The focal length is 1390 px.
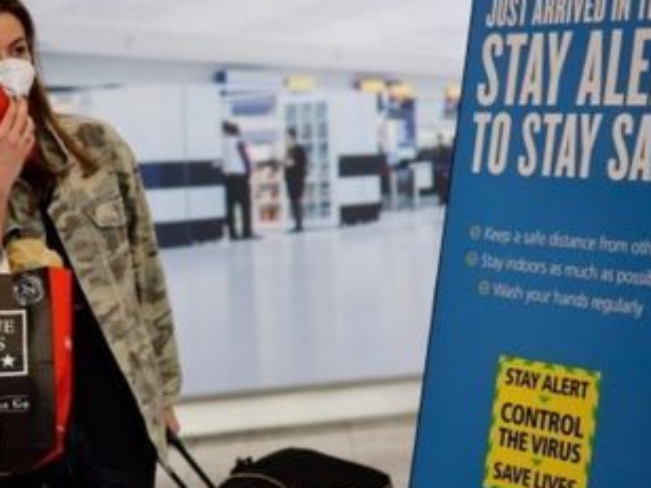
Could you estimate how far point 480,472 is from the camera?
7.39 feet

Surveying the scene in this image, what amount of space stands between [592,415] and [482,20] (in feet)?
2.22

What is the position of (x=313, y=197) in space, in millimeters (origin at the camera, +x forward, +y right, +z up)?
(5035, -42, 168)

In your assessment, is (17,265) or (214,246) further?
(214,246)

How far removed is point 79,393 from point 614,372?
844mm

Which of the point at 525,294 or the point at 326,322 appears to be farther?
the point at 326,322

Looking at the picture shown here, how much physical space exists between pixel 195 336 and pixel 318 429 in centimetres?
55

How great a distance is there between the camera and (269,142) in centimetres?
495

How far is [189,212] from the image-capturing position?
4914 mm

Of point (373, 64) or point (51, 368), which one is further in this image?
point (373, 64)

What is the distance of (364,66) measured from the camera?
4985mm

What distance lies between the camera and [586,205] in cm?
212

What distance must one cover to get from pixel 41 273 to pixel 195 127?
9.13ft

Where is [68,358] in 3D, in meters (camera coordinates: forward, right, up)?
(2.11, -0.39, -0.17)

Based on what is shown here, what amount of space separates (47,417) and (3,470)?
0.34ft

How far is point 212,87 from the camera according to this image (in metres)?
4.86

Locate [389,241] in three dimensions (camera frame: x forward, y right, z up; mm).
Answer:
(5120, 237, 8)

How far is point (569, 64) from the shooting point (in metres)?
2.17

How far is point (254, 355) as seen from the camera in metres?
5.00

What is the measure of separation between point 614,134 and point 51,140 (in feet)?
2.97

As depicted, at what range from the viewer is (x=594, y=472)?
2088mm
